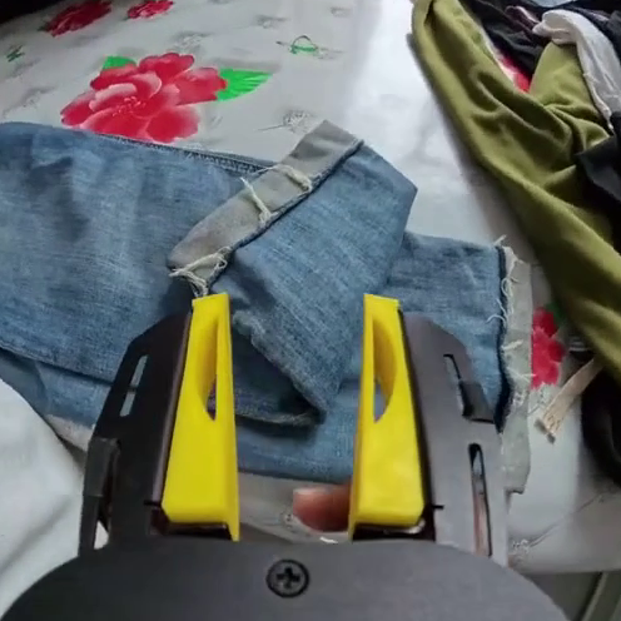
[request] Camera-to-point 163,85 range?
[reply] 12.2 inches
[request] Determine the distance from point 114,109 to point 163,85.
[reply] 2.3 inches
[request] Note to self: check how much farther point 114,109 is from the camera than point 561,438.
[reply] 2.3 inches
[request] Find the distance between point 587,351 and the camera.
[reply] 9.6 inches
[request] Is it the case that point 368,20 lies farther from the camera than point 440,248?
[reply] yes
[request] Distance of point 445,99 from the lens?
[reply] 12.8 inches
